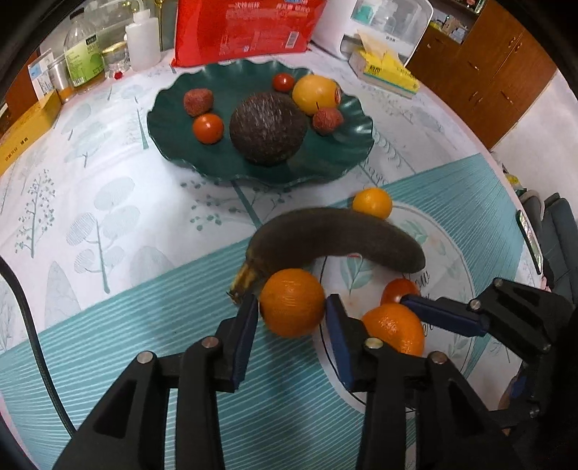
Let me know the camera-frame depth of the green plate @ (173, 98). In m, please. about 0.183 meters
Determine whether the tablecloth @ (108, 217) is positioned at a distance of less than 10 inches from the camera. yes
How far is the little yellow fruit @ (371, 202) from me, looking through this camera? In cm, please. about 16.2 centimeters
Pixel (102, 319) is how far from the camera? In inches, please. about 4.4 inches
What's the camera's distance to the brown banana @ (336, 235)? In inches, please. about 5.5 inches
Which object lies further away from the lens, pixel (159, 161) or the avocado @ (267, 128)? pixel (159, 161)
